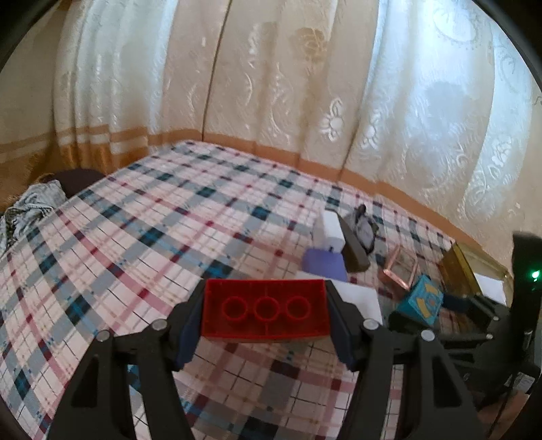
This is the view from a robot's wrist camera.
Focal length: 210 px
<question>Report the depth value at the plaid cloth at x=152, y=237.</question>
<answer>0.192 m</answer>
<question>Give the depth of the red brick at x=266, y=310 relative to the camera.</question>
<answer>0.100 m</answer>
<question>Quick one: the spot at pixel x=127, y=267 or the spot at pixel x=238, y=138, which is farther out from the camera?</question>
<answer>the spot at pixel x=238, y=138</answer>
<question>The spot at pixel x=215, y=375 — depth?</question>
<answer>0.110 m</answer>
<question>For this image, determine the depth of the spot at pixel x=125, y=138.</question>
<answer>0.437 m</answer>
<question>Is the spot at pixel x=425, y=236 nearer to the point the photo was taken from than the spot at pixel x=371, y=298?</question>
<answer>no</answer>
